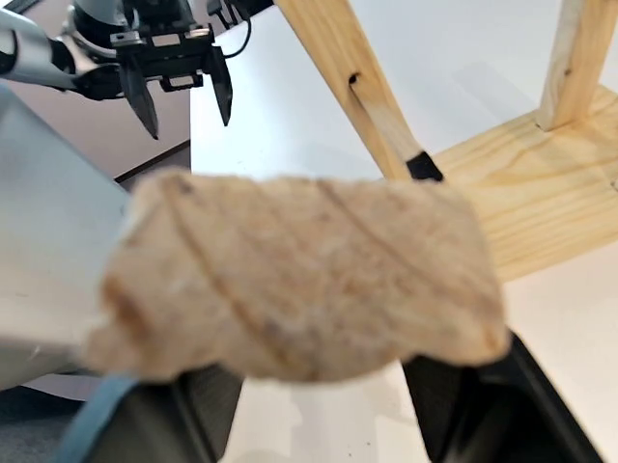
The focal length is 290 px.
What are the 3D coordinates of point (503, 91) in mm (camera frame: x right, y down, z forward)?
(212, -172, 327)

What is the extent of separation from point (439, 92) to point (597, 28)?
168mm

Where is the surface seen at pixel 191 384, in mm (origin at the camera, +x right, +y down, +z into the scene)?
(-26, 30, 63)

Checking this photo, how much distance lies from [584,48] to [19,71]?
0.538 metres

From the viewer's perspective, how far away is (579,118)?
10.75 inches

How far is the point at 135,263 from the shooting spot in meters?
0.060

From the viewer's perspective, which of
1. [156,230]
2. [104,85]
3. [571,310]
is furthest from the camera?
[104,85]

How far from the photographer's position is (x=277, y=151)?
42.1 centimetres

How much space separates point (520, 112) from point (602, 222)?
0.470 feet

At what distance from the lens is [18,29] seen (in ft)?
0.957

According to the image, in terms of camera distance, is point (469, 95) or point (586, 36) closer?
point (586, 36)

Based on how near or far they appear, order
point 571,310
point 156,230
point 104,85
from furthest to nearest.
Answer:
point 104,85, point 571,310, point 156,230

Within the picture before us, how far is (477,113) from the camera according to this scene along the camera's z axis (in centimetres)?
32.4

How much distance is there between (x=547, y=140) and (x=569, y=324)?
17.7 centimetres

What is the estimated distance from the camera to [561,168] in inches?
10.14

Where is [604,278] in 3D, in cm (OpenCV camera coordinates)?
(20.7, 2.4, 20.6)

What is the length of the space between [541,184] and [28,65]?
53.5 centimetres

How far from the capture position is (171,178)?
0.066 m

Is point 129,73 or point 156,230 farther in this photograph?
point 129,73

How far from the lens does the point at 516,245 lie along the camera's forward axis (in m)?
0.240

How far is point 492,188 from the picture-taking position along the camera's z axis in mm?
272

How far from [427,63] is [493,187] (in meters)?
0.233
